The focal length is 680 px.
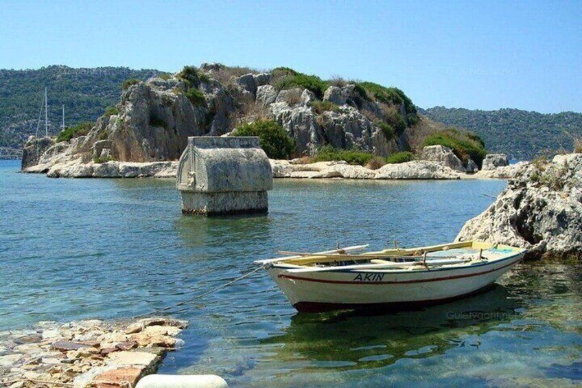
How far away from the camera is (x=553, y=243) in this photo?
1741 cm

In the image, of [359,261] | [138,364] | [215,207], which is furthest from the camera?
[215,207]

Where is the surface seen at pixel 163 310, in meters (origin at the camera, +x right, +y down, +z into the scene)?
(-2.37, 2.17, 12.64)

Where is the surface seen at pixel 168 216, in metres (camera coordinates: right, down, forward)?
(-4.95, 0.92, 27.45)

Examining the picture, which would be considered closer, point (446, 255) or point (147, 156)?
point (446, 255)

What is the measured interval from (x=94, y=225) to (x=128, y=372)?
17464 millimetres

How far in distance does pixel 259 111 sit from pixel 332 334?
2650 inches

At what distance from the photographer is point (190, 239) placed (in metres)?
21.6

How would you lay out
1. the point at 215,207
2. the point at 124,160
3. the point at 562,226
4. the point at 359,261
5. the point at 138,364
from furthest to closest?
the point at 124,160 > the point at 215,207 > the point at 562,226 > the point at 359,261 > the point at 138,364

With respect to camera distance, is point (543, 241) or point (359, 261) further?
point (543, 241)

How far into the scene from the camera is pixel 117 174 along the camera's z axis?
60.7m

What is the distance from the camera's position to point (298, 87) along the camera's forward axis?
78062 millimetres

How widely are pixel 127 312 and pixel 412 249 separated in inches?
239

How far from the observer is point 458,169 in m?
68.2

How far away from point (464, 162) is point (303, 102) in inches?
728

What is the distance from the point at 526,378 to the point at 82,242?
15.3 metres

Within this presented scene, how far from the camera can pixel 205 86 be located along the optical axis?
256ft

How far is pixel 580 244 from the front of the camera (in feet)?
56.4

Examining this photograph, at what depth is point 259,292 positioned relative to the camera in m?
14.2

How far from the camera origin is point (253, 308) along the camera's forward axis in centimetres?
1288

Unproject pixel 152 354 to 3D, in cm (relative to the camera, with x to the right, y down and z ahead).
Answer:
(-198, 228, 966)

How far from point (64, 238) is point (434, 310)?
13682 millimetres

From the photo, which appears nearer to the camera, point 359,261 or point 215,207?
point 359,261
